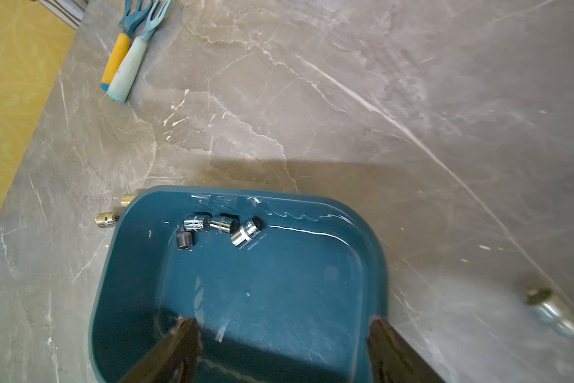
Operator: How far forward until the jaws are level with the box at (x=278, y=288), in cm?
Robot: roughly 9.9 centimetres
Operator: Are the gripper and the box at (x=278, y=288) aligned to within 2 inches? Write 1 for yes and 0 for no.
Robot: 0
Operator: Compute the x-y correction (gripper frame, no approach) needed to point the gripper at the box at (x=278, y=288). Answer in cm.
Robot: 0.3 centimetres to the right and 8.0 centimetres down
